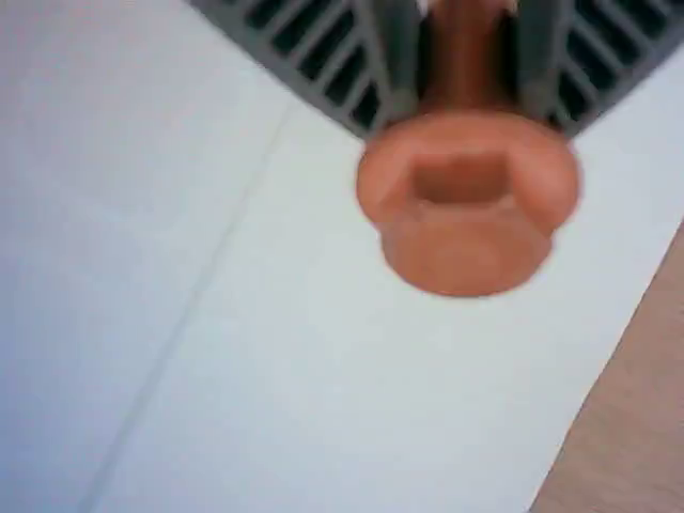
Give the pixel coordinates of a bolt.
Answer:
[467,203]

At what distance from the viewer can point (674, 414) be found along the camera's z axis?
9.51 inches

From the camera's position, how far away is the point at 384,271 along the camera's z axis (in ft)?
0.89

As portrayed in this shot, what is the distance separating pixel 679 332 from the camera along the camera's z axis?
0.25 meters

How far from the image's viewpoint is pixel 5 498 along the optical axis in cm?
27.3
